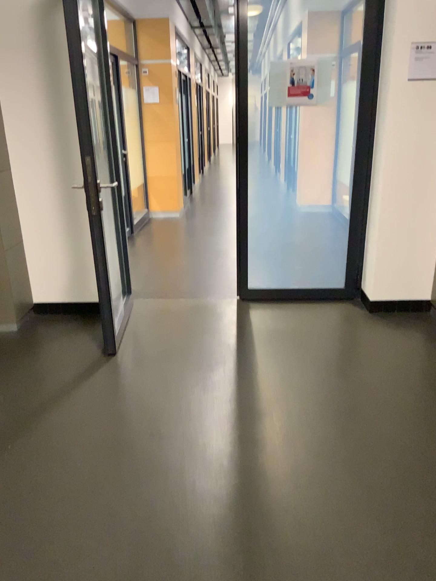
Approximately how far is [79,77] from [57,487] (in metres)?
1.97

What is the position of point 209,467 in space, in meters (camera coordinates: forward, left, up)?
(2.06, 0.03, -0.79)

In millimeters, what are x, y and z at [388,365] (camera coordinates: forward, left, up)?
(2861, -1018, -483)

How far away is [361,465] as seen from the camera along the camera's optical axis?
2057mm

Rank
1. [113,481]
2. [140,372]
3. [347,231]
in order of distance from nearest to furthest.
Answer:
[113,481] < [140,372] < [347,231]

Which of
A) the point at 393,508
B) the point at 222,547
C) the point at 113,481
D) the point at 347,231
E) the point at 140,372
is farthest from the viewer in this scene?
the point at 347,231

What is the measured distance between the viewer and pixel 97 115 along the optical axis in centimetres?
256

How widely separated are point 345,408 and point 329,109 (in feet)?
6.80

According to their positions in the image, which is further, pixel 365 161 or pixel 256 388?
pixel 365 161

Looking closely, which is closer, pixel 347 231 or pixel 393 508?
pixel 393 508

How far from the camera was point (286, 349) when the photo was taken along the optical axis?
310cm

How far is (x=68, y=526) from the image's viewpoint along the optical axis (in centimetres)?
178

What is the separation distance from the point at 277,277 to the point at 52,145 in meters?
1.92

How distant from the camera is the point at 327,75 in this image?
129 inches

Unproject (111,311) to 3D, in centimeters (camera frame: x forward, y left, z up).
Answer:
(335, 74, -19)

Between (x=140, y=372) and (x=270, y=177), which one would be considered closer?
(x=140, y=372)

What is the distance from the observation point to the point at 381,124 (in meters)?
3.31

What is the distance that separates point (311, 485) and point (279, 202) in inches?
85.8

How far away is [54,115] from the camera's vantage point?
10.5 feet

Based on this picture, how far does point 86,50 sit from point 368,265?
2.35 metres

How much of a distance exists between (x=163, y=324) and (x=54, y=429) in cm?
131

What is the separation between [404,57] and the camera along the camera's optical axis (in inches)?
119

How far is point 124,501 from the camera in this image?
188cm
